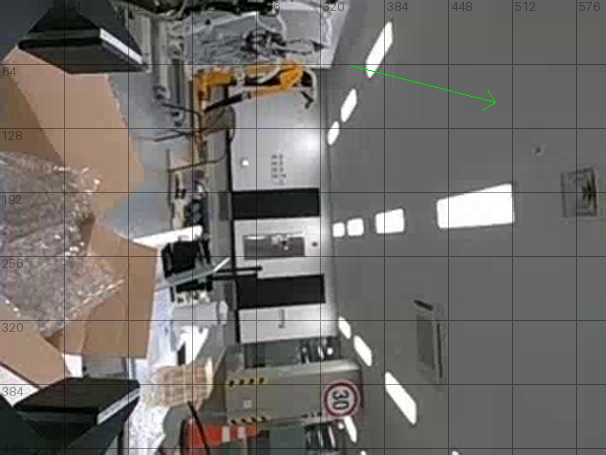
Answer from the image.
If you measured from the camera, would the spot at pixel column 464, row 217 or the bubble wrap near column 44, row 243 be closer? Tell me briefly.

Should be the bubble wrap near column 44, row 243.

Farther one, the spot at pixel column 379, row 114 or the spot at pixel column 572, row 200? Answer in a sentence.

The spot at pixel column 379, row 114 is the farther one.

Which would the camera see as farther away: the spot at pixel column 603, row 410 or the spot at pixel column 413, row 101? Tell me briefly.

The spot at pixel column 413, row 101, I'd say.

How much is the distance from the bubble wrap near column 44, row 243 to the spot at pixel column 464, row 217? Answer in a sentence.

It comes to 3.37 m.

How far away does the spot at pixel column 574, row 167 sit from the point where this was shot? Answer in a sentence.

The depth is 2.07 m.

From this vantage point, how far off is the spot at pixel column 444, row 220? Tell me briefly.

Roughly 3.75 m from the viewpoint.

